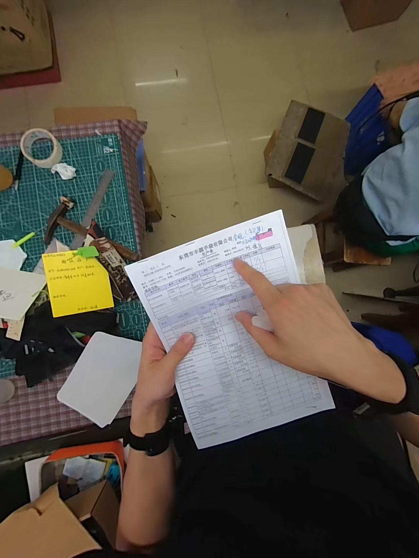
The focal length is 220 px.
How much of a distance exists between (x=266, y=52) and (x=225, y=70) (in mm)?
336

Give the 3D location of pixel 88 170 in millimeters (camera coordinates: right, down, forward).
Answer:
(-335, -299, 614)

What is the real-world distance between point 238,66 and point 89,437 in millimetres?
2145

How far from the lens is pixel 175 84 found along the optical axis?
1436 mm

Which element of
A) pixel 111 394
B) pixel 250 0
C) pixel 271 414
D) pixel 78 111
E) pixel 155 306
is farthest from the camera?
pixel 250 0

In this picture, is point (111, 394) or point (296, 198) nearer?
point (111, 394)

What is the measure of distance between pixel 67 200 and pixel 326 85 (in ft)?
5.931

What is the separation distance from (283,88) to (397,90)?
72.7cm

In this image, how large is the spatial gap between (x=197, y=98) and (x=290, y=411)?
5.894 feet

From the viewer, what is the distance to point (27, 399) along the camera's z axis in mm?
567

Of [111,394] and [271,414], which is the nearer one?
[271,414]

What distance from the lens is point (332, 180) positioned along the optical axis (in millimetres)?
1277

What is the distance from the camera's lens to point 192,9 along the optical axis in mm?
1537

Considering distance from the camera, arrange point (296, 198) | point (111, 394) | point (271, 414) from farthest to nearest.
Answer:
1. point (296, 198)
2. point (111, 394)
3. point (271, 414)

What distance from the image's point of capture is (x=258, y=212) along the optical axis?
55.89 inches

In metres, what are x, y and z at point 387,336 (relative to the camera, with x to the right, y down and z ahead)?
(0.544, 0.175, 0.680)

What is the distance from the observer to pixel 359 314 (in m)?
1.455

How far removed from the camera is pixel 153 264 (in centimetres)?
27.1

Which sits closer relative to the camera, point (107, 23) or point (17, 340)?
point (17, 340)

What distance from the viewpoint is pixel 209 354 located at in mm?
321

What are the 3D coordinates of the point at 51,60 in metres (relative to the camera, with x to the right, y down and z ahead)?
(-0.947, -1.313, 1.336)

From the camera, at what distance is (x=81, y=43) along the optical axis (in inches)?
56.29

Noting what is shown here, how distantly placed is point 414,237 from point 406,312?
0.891 m
